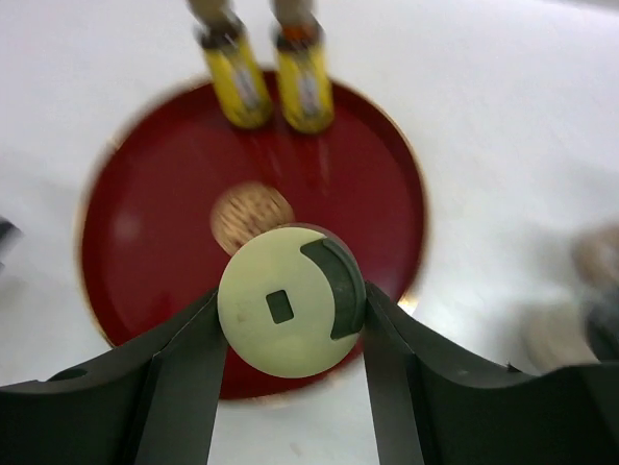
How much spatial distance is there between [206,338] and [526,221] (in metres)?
0.323

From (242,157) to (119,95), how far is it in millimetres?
162

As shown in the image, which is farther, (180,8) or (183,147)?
(180,8)

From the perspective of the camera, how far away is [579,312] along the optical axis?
24.7 centimetres

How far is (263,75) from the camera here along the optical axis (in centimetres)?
39.4

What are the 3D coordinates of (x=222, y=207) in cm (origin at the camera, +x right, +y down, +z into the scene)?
(-7.9, -2.2, 37.3)

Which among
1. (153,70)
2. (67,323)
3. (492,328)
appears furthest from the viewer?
(153,70)

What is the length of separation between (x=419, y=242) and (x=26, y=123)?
1.375 feet

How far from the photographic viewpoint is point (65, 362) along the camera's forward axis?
1.124 ft

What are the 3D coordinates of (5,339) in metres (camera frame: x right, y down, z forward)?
(-0.268, 0.094, 0.354)

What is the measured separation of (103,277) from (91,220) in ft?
0.175

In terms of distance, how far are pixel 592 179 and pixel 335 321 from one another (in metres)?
0.344

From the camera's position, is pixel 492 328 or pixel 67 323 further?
pixel 67 323

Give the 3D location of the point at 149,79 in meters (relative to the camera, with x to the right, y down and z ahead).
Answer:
(-0.170, -0.162, 0.435)

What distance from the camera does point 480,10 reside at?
0.429m

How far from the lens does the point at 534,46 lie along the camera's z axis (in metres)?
0.409

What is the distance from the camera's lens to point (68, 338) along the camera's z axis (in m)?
0.349

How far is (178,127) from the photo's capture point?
40.6 centimetres

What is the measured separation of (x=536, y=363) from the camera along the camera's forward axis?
0.305 metres

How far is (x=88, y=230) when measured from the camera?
0.360m

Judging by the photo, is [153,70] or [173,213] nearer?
[173,213]

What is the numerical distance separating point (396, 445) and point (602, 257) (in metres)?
0.303

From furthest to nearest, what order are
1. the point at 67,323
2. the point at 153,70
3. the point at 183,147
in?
the point at 153,70 > the point at 183,147 > the point at 67,323
